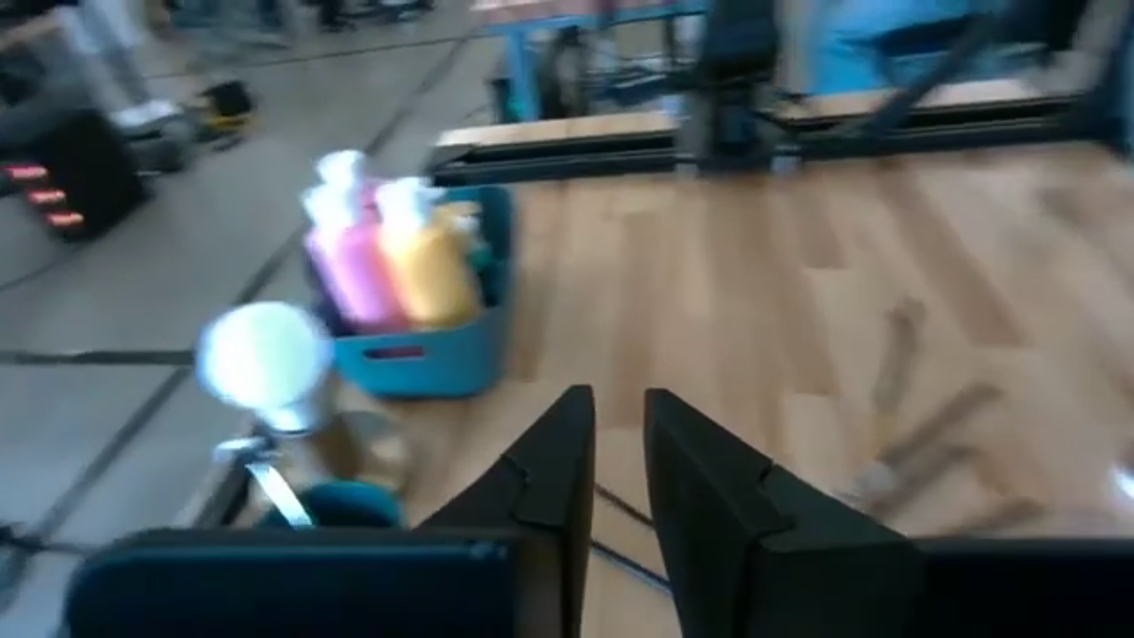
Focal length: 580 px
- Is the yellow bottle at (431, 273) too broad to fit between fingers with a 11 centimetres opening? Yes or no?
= No
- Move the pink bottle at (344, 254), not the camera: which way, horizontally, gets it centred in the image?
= right
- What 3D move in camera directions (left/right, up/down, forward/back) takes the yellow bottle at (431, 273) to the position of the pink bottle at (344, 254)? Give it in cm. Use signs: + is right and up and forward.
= -6, 1, 0
